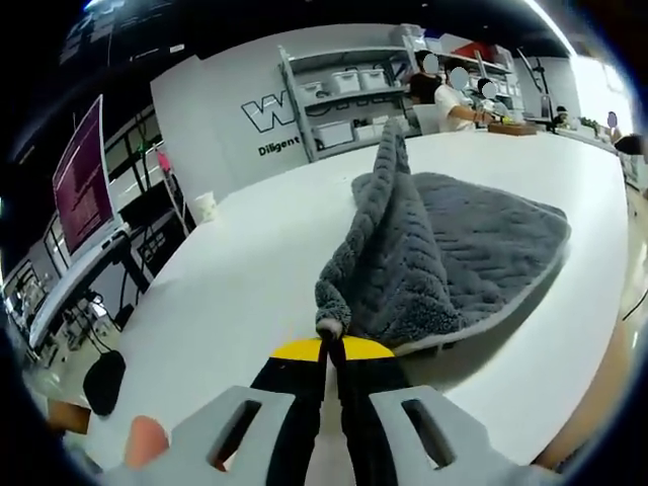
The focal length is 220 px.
Along the optical axis, the spot at [302, 226] is offset behind the spot at [467, 309] by 239 millimetres.
Along the optical axis, the spot at [216, 253] is offset behind the spot at [250, 290] by 130 millimetres.
Along the optical axis, the spot at [237, 160] is offset behind the spot at [291, 238] by 2045 millimetres.
Seen from the camera, the spot at [226, 311] lies at a depth of 206 millimetres.
The Euclidean distance from the spot at [226, 311] to the spot at [250, 290] measures 38 millimetres.
